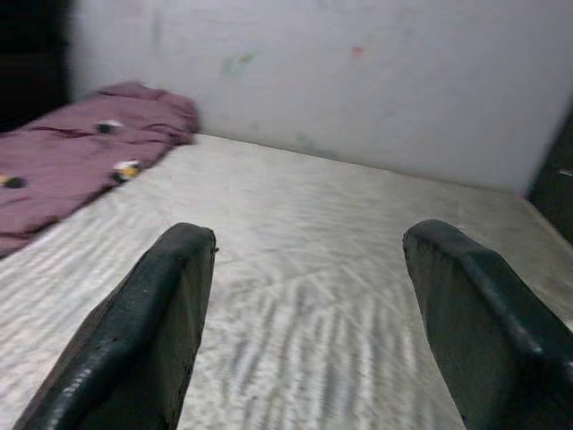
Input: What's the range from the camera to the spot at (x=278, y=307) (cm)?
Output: 66.5 centimeters.
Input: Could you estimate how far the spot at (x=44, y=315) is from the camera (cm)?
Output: 58.4 centimeters.
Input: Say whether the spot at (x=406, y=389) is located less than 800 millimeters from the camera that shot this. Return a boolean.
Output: True
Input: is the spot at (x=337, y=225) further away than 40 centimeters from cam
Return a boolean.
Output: True
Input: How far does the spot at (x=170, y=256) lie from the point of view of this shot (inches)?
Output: 2.9 inches.
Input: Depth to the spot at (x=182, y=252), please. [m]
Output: 0.077 meters.
